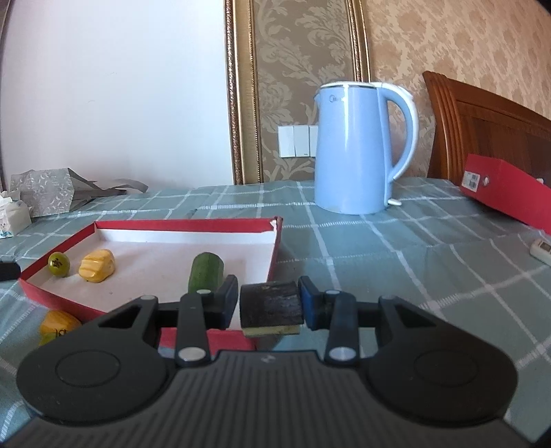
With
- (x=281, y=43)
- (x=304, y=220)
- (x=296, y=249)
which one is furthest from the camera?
(x=281, y=43)

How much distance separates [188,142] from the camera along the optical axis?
773 mm

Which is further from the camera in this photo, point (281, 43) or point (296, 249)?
point (281, 43)

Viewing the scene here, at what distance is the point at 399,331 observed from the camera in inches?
2.42

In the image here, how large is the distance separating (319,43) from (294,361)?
0.772 m

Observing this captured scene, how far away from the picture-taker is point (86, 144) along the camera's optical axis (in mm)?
757

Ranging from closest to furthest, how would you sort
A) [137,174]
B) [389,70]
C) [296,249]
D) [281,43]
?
[296,249] → [281,43] → [389,70] → [137,174]

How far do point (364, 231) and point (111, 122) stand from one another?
2.844 ft

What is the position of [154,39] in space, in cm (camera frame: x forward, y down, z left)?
(64.1, -59.9, 37.9)

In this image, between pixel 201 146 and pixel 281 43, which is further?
pixel 201 146

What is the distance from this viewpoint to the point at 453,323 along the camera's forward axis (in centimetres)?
17.3

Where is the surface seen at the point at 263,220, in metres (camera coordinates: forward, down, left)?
(0.329, 0.002, 0.005)

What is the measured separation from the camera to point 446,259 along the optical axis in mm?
264

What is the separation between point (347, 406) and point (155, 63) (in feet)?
3.033

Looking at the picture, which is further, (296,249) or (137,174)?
(137,174)

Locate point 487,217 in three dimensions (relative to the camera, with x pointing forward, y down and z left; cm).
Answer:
(36.6, -0.1, -43.3)

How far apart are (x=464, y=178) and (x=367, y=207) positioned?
12.34 inches

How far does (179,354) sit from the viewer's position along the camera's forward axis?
0.055 meters

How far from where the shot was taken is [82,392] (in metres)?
0.033

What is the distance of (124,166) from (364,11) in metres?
0.960

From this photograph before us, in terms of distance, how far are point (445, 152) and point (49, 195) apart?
1.145 metres

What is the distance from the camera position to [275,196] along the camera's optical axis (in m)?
0.541

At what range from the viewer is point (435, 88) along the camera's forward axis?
0.623 m
